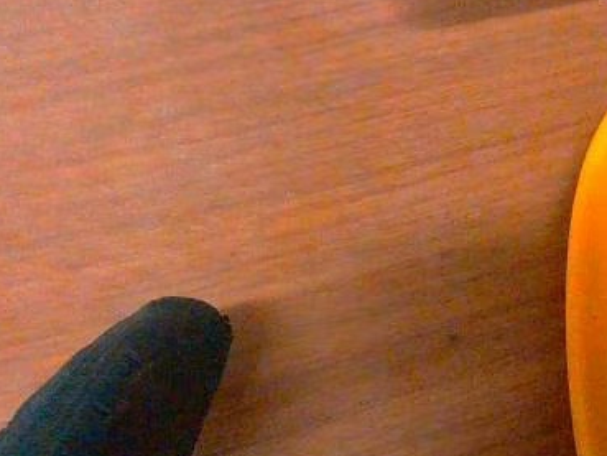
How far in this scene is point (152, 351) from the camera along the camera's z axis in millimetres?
82

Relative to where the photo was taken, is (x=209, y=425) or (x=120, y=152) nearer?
(x=209, y=425)

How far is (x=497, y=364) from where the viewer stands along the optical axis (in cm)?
10.6

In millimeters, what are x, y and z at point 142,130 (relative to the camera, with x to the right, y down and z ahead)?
(-32, -20, 142)

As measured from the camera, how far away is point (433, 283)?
0.115 metres

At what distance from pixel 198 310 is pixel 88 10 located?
10.4cm

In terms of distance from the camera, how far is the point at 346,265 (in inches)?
4.66

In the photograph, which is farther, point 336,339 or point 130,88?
point 130,88

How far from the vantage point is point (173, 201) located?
0.130 metres

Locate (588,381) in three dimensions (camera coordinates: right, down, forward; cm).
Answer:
(4.1, 2.2, 9.1)

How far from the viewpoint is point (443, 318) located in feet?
0.366

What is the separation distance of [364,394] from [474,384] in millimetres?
18

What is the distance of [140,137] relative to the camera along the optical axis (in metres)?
0.141

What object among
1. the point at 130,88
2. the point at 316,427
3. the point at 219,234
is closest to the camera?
the point at 316,427

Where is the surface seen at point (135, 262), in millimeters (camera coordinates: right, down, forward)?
(-30, 6, 123)

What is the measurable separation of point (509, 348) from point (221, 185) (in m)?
0.062

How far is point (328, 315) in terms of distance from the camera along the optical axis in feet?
0.373

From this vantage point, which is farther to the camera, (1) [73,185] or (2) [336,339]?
(1) [73,185]

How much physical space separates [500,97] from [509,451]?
0.241 feet

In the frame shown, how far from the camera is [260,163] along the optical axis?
133mm

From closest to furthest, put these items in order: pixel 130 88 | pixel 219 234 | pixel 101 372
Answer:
pixel 101 372
pixel 219 234
pixel 130 88
